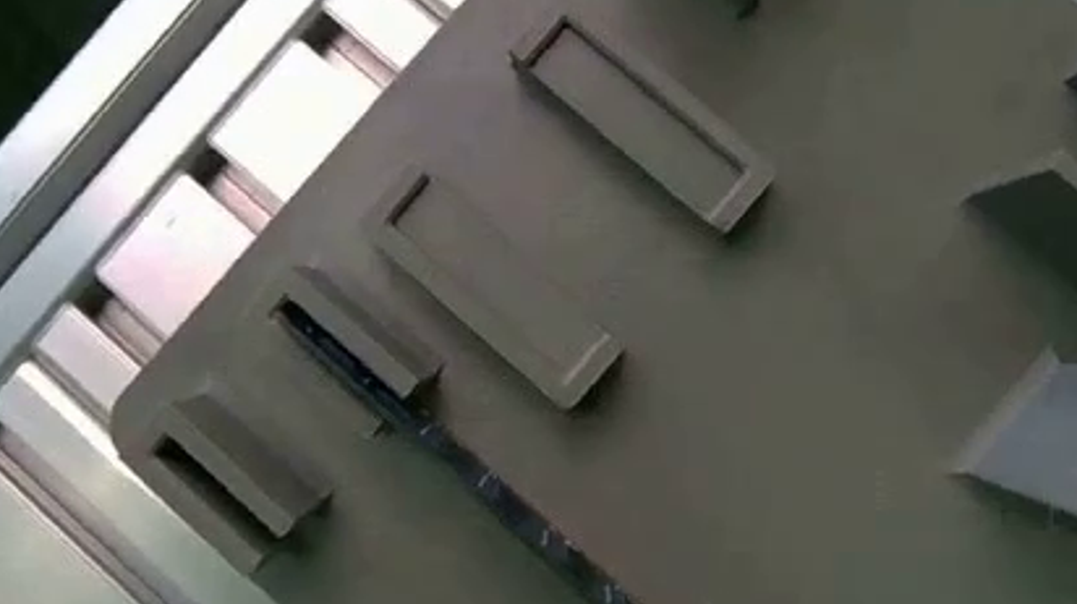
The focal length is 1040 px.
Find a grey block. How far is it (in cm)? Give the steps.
Position in the image: (623, 95)
Endpoints: (546, 35), (753, 203)
Apparent span = sqrt((753 - 546)**2 + (203 - 35)**2) = 267 px
Actual span ~ 5.4 cm
Distance from the camera = focal length * actual span / apparent span = 1040 * 5.4 / 267 = 21.0 cm
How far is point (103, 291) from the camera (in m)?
0.238
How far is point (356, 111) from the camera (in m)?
0.232
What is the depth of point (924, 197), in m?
0.215
